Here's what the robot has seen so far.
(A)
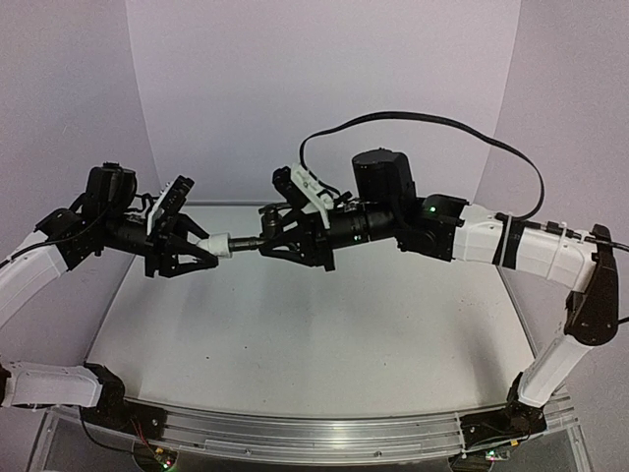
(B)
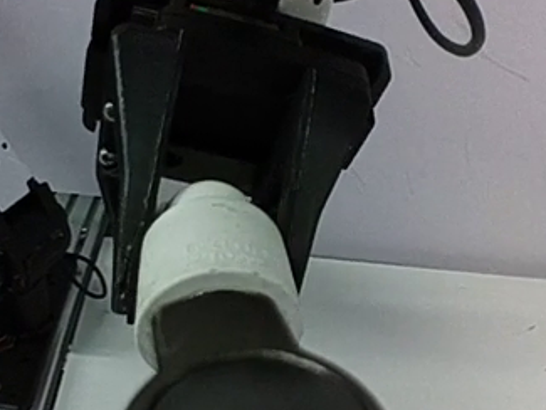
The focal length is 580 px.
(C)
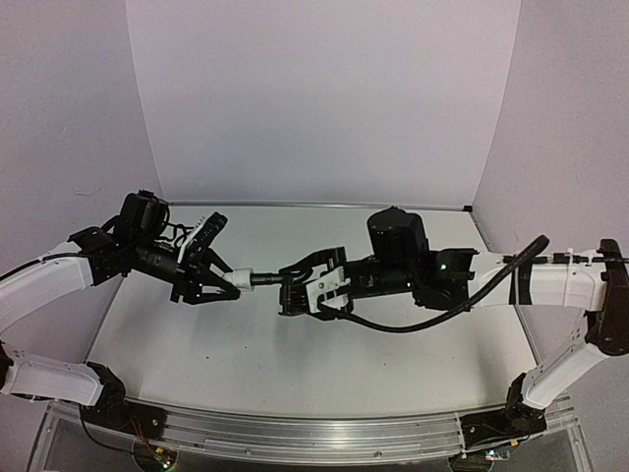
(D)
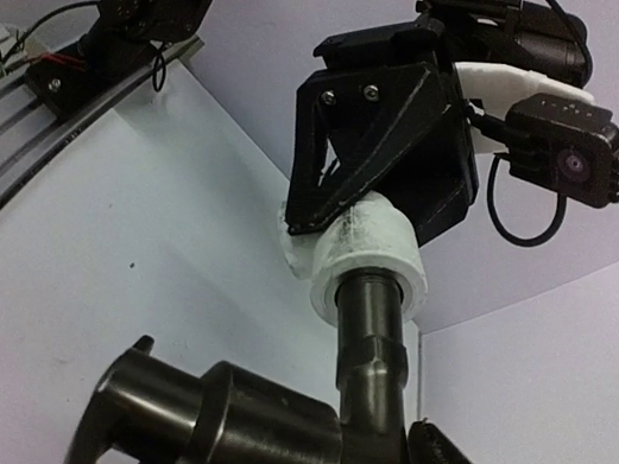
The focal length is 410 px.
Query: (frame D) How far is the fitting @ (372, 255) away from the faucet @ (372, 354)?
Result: ~3.0 cm
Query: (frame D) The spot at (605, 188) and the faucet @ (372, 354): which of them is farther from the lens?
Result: The spot at (605, 188) is farther.
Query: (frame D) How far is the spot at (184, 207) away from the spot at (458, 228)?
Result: approx 47.3 cm
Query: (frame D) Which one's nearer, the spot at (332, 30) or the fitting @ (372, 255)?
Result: The fitting @ (372, 255) is nearer the lens.
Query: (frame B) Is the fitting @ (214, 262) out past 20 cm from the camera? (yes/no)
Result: No
